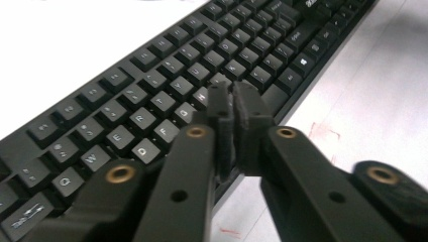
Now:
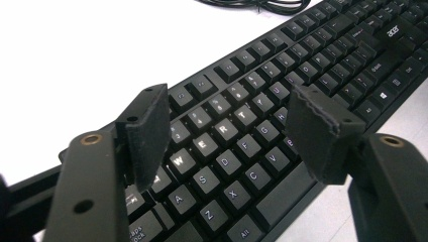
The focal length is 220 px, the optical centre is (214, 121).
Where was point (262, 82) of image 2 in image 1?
[181, 65]
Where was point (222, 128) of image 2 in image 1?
[138, 118]
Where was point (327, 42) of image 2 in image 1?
[247, 18]
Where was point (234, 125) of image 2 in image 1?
[151, 113]
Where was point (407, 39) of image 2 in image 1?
[324, 7]
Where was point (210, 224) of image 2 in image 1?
hidden
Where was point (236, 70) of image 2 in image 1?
[153, 57]
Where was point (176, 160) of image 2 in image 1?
[88, 159]
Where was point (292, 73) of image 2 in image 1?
[211, 52]
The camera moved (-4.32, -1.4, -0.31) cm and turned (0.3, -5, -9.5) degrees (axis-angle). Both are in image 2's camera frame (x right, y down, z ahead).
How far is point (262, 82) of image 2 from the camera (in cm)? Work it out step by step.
Match in image 1: (181, 65)
Lens distortion: small
Without the rotation = (181, 65) rotated by (-0.3, 5, 9.5) degrees = (210, 64)
Parallax in x = 210 - 262 = -52 px
Pixels from centre = 210 - 214 = -4 px
Depth = (focal length * move right - pixels from centre * move ahead) / parallax = (220 * (-4.32) - (-4) * (-0.31)) / (-52) = (-950.4 - 1.24) / (-52) = -951.64 / (-52) = 18.3 cm
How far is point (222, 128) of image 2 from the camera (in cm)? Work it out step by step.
Match in image 1: (138, 118)
Lens distortion: small
Without the rotation = (138, 118) rotated by (-0.3, 5, 9.5) degrees = (160, 109)
Parallax in x = 160 - 222 = -62 px
Pixels from centre = 160 - 214 = -54 px
Depth = (focal length * move right - pixels from centre * move ahead) / parallax = (220 * (-4.32) - (-54) * (-0.31)) / (-62) = (-950.4 - 16.74) / (-62) = -967.14 / (-62) = 15.6 cm
